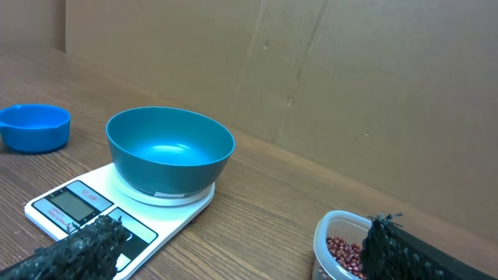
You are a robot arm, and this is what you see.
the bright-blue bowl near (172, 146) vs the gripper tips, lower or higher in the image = higher
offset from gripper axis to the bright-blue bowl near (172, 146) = 124 mm left, then 112 mm down
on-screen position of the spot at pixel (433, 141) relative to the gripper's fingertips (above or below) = above
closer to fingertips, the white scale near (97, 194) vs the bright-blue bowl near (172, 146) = white scale
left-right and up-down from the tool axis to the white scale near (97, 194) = 188 mm left, then 122 mm down
